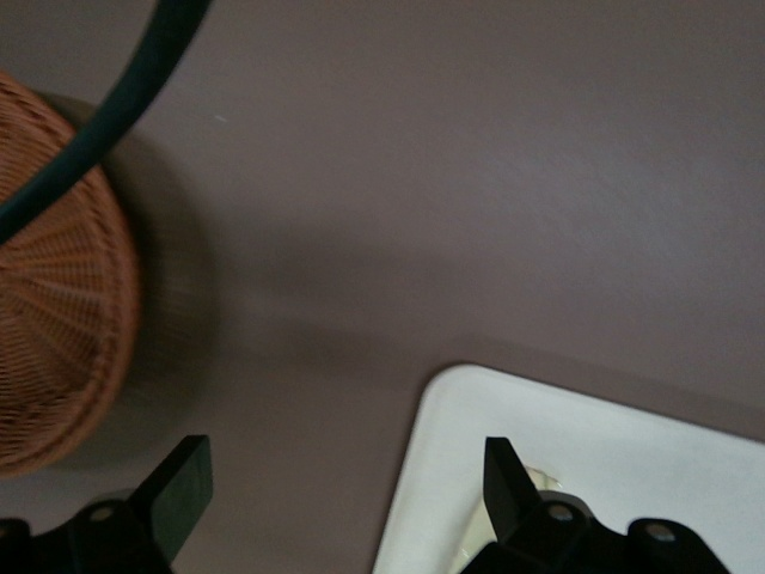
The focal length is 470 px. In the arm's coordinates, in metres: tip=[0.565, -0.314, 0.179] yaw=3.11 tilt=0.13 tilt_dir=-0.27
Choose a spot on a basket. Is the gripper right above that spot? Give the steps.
Basket: at (60, 323)
Where the gripper would land: (397, 332)
Offset right in the picture: about -0.254 m
Offset up in the picture: about 0.007 m
Picture right, in the arm's axes = (cos(yaw), sin(yaw)) = (cos(3.11), sin(3.11)) = (-1.000, 0.032)
Picture up, in the arm's axes = (-sin(yaw), cos(yaw)) = (-0.032, -1.000)
Move = offset right * picture right + offset up * picture up = -0.254 * (-1.000, 0.032) + 0.007 * (-0.032, -1.000) = (0.254, -0.015) m
Target = tip + move = (0.565, -0.314) + (0.254, -0.015) = (0.819, -0.329) m
Distance to move = sqrt(0.254^2 + (-0.015)^2) = 0.254 m
Lined up (within 0.02 m)? 0.254 >= 0.02, so no
